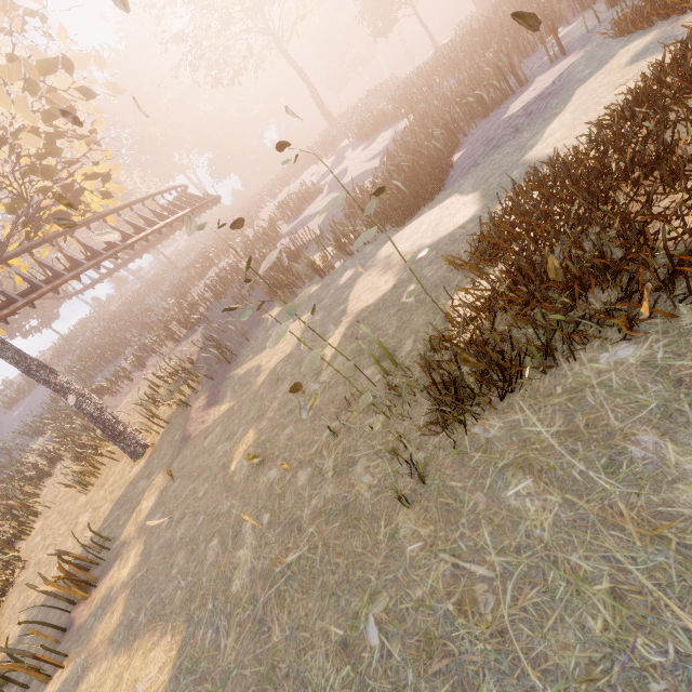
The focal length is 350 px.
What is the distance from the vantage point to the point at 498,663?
222 cm

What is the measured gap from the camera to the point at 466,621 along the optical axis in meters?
2.48

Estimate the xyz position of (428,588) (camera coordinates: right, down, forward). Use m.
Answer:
(0.67, 1.96, 2.80)

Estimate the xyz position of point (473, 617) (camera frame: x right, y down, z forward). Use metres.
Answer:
(0.91, 1.94, 2.47)

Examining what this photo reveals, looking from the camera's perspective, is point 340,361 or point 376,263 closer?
point 340,361

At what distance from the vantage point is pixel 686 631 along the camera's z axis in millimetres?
1773

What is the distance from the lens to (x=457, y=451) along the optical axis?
3.44m

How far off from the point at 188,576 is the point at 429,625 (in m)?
4.49

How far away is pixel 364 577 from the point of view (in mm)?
3262

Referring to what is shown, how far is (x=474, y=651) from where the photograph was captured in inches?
92.3

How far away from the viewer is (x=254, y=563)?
178 inches

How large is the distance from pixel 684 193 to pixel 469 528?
3844mm

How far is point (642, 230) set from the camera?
3.31 meters

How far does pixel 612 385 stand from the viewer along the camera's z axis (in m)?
2.80

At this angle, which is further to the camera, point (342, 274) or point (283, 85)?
point (283, 85)

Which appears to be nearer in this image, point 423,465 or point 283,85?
point 423,465

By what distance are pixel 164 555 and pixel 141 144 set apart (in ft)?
212

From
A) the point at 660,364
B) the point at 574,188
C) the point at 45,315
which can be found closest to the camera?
the point at 660,364

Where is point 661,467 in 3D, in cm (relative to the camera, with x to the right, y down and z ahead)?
(205, 79, 225)

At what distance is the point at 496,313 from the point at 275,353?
322 inches

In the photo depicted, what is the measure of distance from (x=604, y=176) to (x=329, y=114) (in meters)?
37.9

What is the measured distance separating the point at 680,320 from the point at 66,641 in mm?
11592

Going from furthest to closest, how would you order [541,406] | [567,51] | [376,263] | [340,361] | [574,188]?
[567,51]
[376,263]
[340,361]
[574,188]
[541,406]
